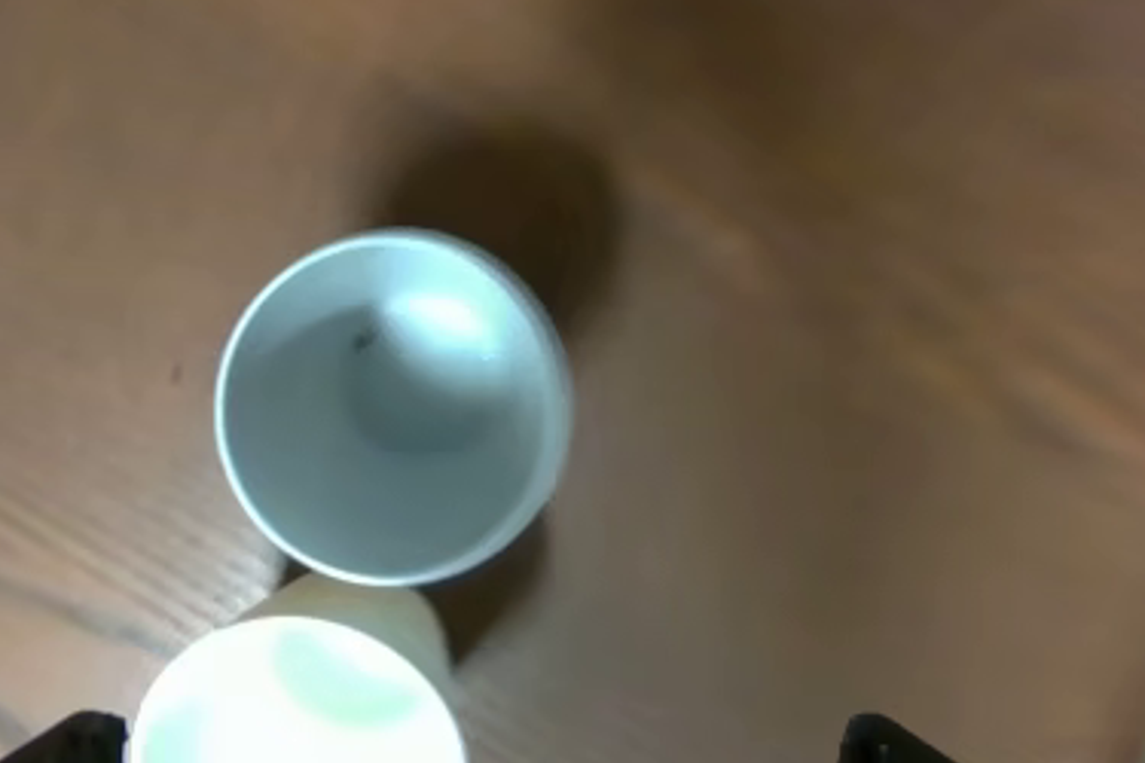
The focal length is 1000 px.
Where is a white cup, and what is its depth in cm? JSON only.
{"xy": [392, 395], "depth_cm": 29.7}
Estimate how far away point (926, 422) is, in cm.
29.3
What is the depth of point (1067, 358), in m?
0.29
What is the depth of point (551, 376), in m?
0.23
